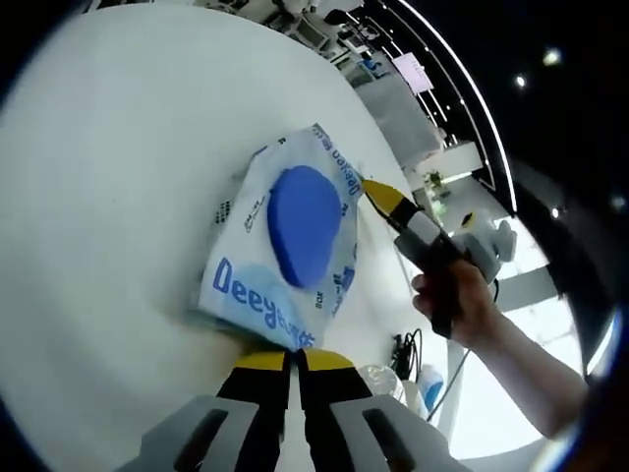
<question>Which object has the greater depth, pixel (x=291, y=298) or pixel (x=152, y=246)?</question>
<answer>Pixel (x=291, y=298)</answer>
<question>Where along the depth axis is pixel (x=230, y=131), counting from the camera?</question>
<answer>135 millimeters</answer>
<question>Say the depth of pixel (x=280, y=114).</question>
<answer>184 millimeters</answer>
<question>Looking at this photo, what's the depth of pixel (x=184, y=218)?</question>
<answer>100 millimeters</answer>
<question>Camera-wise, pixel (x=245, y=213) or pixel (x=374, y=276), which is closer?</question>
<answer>Pixel (x=245, y=213)</answer>
